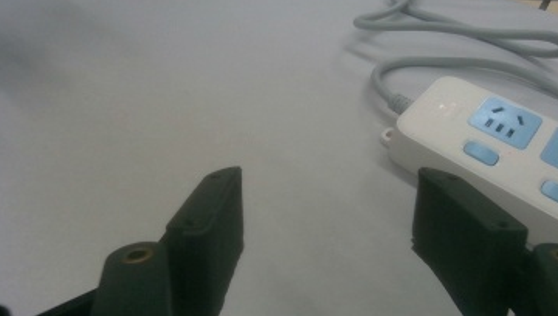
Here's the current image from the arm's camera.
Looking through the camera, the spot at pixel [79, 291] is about 0.174 m away.
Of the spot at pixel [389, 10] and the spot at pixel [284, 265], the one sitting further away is the spot at pixel [389, 10].
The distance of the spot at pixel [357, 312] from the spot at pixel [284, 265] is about 0.043 m.
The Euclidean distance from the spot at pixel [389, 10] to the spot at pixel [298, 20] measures 0.086 m.
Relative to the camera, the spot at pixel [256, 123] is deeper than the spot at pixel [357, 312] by 0.085 m.
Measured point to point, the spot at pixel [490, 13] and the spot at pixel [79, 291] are 0.403 m apart.
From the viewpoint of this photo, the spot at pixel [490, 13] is 0.322 m away.
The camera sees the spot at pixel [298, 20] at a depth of 0.327 m.
